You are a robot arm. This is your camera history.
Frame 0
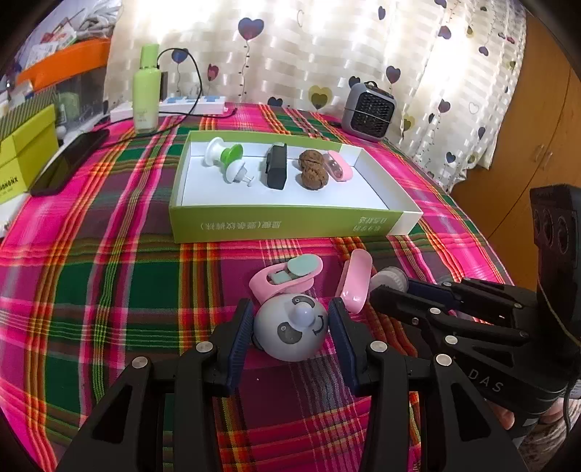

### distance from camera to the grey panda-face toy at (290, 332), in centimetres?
10.6

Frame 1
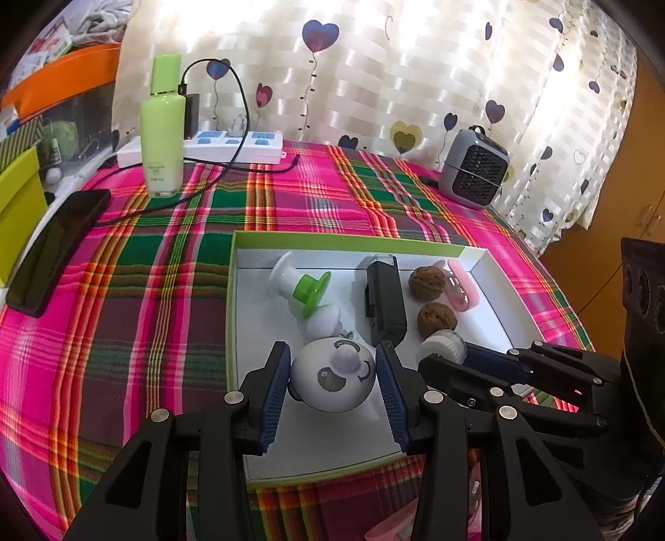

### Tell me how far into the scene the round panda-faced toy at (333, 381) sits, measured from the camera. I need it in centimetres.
10.5

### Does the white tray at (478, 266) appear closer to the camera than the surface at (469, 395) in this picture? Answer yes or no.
no

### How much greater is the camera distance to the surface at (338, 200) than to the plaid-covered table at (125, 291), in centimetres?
14.4

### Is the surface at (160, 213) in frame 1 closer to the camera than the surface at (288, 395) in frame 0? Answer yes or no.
no

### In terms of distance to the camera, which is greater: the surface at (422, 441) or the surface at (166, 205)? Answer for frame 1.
surface at (166, 205)

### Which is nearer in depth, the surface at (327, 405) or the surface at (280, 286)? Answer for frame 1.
surface at (327, 405)

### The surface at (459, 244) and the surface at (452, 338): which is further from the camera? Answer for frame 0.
surface at (459, 244)

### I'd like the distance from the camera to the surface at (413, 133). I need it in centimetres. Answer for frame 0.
64.6

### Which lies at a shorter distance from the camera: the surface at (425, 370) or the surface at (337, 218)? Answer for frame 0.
surface at (425, 370)

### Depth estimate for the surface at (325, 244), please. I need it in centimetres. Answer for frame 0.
19.2

